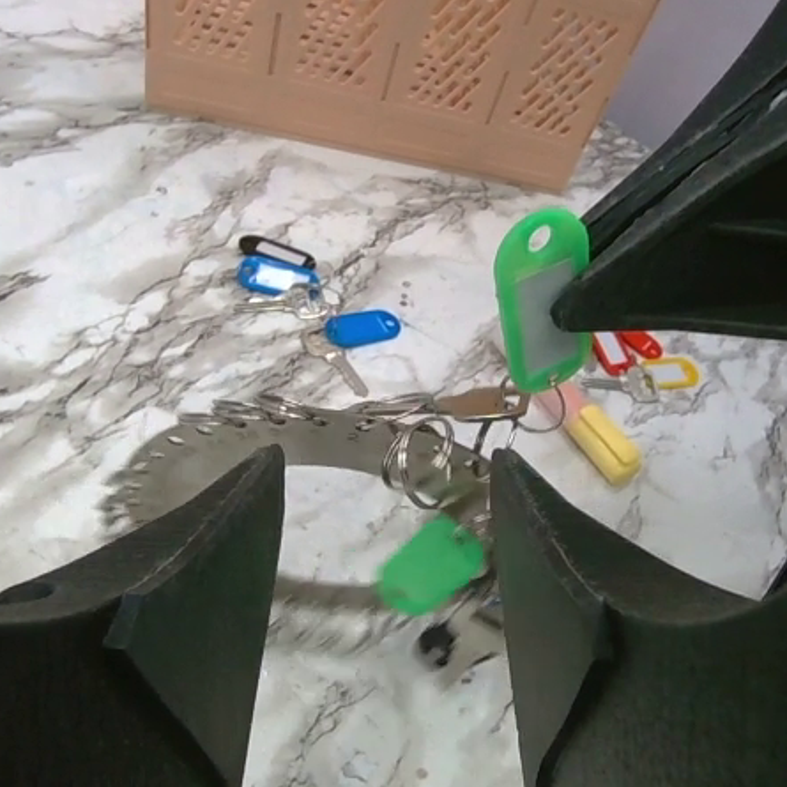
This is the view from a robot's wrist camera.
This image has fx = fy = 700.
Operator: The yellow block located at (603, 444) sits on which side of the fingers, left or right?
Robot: right
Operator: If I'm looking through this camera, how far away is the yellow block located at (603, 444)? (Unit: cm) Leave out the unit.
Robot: 38.5
